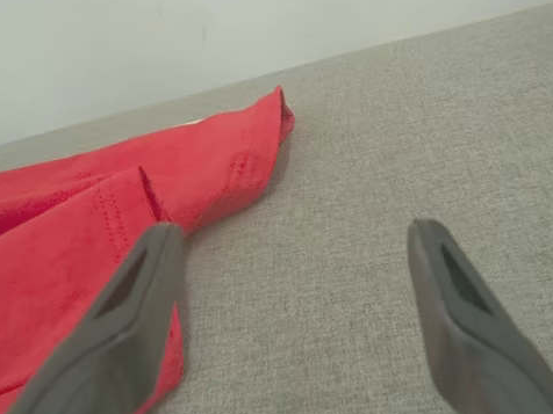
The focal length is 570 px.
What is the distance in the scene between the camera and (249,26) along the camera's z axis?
58.2 centimetres

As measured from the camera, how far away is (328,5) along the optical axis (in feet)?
1.856

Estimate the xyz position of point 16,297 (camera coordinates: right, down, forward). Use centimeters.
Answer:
(-9.6, 3.4, 21.6)

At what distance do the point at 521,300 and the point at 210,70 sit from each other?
48.3cm

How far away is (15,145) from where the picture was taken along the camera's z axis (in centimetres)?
45.5

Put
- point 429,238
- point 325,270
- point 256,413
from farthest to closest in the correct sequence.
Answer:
point 325,270 > point 256,413 > point 429,238

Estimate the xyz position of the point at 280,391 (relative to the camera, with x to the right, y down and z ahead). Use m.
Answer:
(0.002, 0.060, 0.183)

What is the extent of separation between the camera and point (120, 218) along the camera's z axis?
21.7cm

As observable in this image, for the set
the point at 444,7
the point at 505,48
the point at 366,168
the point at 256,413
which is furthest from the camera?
the point at 444,7

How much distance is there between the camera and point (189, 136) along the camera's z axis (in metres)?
0.308

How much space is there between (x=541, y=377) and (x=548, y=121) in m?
0.217

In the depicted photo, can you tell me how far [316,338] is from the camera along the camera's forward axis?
19.5cm

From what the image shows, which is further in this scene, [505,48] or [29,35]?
[29,35]

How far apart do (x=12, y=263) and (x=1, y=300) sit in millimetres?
14

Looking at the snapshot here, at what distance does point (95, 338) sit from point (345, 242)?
15.6 centimetres

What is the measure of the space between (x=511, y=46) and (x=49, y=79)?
0.478m

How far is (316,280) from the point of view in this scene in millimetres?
217

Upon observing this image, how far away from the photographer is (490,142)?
0.256m

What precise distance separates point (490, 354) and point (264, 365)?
124mm

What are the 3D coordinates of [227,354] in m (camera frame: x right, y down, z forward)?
(-0.017, 0.052, 0.201)

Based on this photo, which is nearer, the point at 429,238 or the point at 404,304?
the point at 429,238

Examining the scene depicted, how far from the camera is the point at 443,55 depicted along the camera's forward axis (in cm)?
36.2
